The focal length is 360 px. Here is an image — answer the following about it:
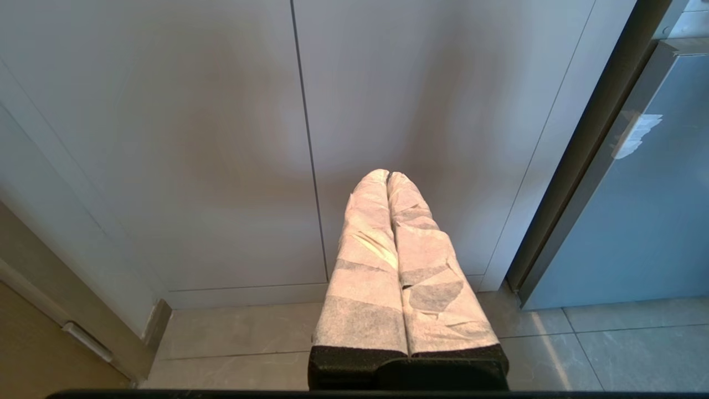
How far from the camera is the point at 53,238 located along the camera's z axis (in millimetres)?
688

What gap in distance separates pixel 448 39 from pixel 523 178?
1.288ft

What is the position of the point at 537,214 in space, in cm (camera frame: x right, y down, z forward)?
(49.9, 3.7, 96.9)

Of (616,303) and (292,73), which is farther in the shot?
(616,303)

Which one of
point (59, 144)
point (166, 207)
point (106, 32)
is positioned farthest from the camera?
point (166, 207)

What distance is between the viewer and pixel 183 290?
41.20 inches

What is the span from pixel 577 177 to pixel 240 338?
0.986 meters

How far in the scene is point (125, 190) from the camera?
2.498 ft

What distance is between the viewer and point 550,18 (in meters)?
0.579

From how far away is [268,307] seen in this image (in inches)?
44.95

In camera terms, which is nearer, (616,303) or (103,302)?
(103,302)

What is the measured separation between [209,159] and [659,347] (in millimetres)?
1302

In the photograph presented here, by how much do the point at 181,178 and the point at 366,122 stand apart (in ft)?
1.311

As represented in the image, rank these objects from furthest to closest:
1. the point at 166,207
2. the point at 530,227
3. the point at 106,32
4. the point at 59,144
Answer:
the point at 530,227, the point at 166,207, the point at 59,144, the point at 106,32

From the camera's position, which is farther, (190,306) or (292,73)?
(190,306)

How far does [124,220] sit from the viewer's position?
0.823m

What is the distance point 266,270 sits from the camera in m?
1.014

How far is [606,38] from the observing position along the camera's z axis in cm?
60.9

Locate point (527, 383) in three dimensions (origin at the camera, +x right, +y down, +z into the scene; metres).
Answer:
(0.474, 0.492, 0.970)

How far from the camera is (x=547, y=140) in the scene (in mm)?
755

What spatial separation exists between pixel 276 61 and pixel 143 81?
0.223m

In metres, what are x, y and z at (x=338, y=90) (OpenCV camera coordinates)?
(-0.023, -0.195, 0.643)

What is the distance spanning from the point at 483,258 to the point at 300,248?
0.520 metres
